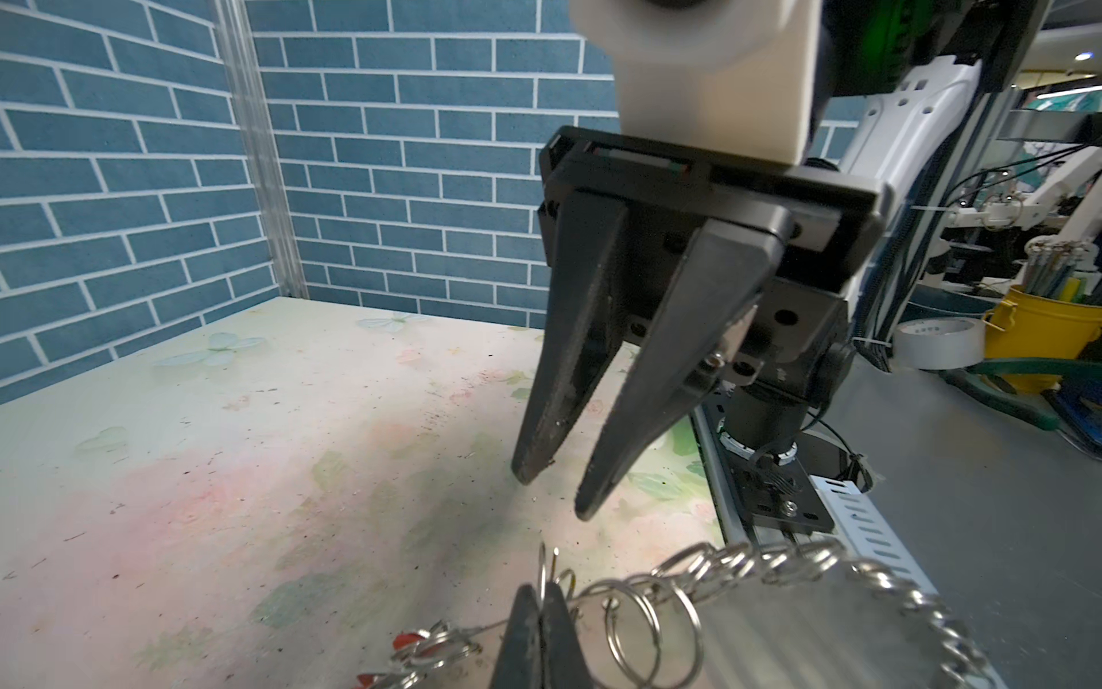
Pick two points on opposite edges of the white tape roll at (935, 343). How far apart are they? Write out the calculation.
True size ≈ 7.6 cm
Edges: (938, 318), (938, 369)
Apparent size = 369 − 318 = 51 px
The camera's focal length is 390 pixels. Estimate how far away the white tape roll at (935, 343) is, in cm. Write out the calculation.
Distance = focal length × true size / apparent size = 390 × 7.6 / 51 = 58.1 cm
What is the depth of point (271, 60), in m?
0.610
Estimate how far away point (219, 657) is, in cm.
21.3
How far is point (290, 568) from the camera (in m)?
0.261
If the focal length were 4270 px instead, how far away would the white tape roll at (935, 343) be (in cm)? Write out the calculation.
Distance = focal length × true size / apparent size = 4270 × 7.6 / 51 = 636.3 cm
